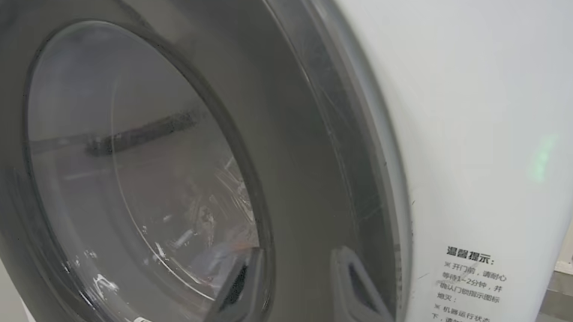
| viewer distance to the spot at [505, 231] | 14.6 centimeters. |
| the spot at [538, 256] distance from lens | 14.2 centimeters. |
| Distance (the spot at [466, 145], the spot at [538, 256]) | 5.3 centimeters. |
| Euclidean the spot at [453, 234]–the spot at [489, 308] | 3.7 centimeters. |
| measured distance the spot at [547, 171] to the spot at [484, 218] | 2.9 centimeters. |
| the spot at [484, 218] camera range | 14.9 centimeters. |
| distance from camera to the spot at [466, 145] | 15.2 centimeters. |
